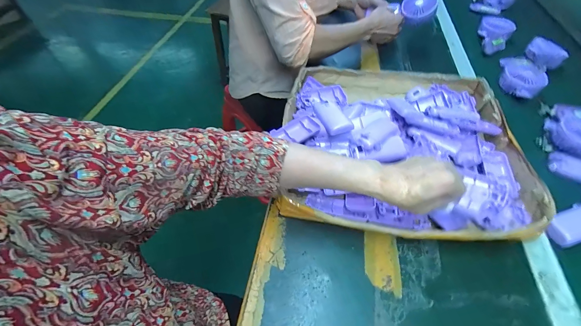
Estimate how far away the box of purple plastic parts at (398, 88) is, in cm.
50.8
